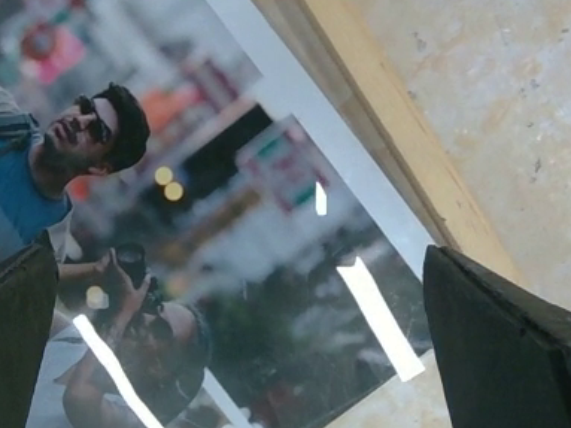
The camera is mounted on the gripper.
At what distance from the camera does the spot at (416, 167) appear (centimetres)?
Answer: 31 centimetres
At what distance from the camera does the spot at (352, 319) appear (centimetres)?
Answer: 31 centimetres
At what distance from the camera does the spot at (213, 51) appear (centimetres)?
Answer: 30 centimetres
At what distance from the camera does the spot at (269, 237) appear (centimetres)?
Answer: 31 centimetres
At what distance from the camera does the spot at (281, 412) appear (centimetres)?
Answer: 32 centimetres
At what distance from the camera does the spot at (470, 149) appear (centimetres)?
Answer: 31 centimetres
